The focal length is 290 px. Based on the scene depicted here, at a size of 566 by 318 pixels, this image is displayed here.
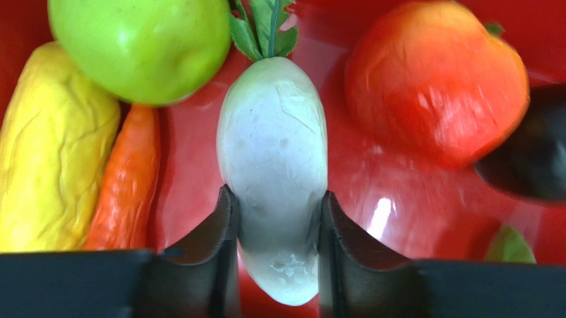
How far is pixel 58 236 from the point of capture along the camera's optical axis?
0.140 m

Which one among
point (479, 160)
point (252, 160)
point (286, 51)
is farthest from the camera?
point (479, 160)

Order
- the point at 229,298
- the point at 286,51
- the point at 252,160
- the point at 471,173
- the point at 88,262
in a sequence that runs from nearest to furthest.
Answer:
the point at 88,262 < the point at 229,298 < the point at 252,160 < the point at 286,51 < the point at 471,173

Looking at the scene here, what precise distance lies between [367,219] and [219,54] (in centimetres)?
13.4

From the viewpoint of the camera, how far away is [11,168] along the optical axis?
12.8cm

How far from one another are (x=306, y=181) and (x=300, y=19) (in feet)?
0.343

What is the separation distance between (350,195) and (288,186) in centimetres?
7.8

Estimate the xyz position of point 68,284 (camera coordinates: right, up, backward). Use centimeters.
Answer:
(-2.4, -1.3, -3.1)

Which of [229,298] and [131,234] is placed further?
[131,234]

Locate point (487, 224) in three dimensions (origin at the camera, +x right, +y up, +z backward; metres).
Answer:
(0.137, -0.043, -0.194)

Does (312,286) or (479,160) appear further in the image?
(479,160)

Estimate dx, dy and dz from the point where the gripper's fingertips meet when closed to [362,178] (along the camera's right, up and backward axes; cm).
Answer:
(4.9, 0.8, -3.5)

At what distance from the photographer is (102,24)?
0.345 ft

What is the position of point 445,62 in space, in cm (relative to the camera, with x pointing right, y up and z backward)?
(6.1, 3.8, -10.9)

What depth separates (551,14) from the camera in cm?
13.1

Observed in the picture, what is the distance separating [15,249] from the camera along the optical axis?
0.133m

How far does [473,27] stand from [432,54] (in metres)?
0.018

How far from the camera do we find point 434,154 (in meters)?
0.126

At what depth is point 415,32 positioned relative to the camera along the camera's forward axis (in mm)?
111

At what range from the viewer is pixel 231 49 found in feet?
0.548

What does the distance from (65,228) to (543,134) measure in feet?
0.765

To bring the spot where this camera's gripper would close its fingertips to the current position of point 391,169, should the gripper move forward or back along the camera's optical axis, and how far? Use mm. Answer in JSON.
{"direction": "forward", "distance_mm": 35}

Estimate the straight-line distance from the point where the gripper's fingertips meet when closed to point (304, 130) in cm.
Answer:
4.4

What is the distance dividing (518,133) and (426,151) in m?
0.053

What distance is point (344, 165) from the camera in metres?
0.183

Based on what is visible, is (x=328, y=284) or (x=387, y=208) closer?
(x=328, y=284)

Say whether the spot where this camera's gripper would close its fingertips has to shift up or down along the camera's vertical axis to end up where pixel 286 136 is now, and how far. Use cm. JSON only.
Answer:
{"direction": "up", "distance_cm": 2.9}
